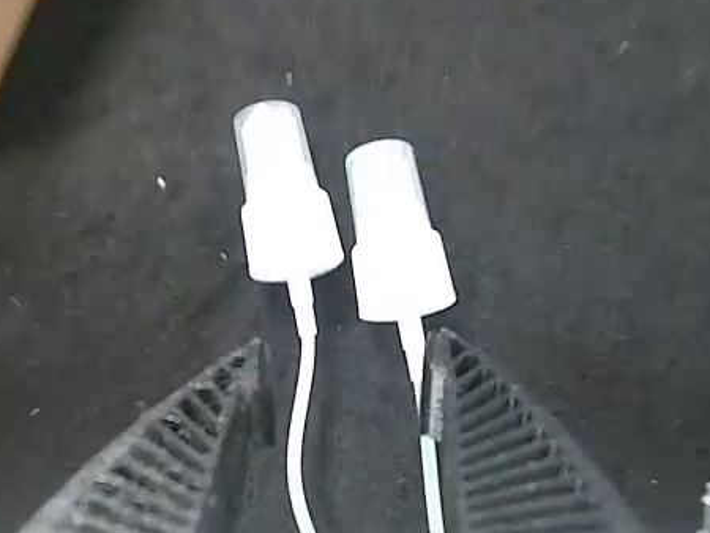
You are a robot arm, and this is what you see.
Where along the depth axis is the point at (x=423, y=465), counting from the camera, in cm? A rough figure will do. That's 17 cm.
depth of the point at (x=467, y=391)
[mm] 115 mm from the camera.
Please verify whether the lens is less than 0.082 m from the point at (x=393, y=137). Nope.
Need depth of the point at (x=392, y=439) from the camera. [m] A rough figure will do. 0.17 m from the camera.
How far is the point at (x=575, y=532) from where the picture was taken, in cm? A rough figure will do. 9 cm or so.
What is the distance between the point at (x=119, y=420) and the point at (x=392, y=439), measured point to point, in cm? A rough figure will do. Roughly 7 cm.
